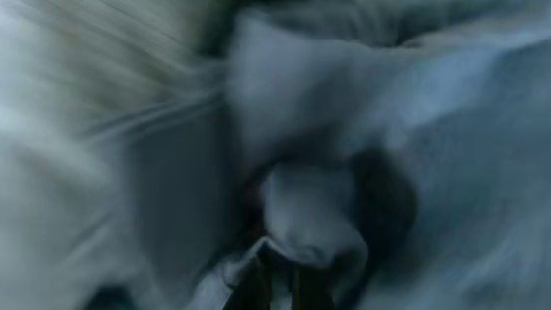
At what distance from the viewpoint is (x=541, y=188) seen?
12.2 cm

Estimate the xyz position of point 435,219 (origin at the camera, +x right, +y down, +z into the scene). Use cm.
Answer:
(6.1, 2.5, 12.4)

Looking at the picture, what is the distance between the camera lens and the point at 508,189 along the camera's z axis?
12.2 cm

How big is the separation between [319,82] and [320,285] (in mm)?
73

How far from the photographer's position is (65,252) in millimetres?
129

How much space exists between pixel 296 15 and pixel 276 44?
0.044 ft

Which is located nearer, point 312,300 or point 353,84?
point 312,300

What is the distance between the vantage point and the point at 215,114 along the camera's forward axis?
122 millimetres

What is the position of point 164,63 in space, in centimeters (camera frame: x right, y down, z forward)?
(-4.2, -3.5, 12.1)

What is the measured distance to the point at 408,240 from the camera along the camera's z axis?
125 millimetres

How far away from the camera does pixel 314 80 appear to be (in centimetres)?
11.8

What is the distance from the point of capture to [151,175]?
0.123m

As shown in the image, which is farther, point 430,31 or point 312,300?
point 430,31

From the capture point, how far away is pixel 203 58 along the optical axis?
0.120 m

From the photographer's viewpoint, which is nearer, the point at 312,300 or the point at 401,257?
the point at 312,300

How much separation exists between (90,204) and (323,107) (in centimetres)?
10.0

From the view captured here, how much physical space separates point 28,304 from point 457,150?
183mm

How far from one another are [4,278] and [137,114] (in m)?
0.090

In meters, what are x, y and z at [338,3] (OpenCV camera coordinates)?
(0.023, -0.056, 0.119)

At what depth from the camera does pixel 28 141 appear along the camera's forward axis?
0.409 ft

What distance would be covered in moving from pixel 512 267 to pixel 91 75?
0.182 metres
